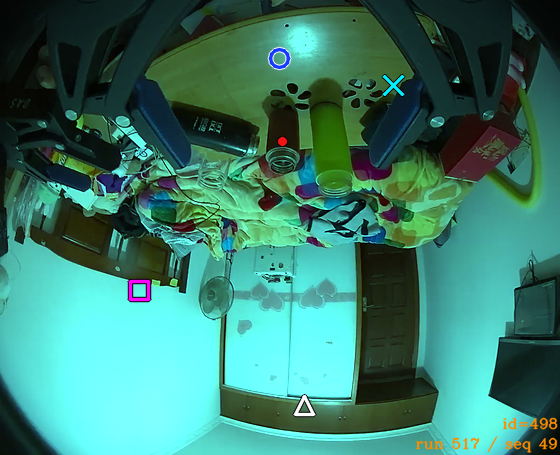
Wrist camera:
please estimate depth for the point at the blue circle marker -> Roughly 26.6 centimetres.
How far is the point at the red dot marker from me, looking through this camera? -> Roughly 34.7 centimetres.
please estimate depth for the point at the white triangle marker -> Roughly 172.6 centimetres.
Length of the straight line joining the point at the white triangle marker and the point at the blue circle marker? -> Roughly 264.1 centimetres.
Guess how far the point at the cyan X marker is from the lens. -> Roughly 28.3 centimetres.
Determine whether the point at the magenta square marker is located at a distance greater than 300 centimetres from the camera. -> No.
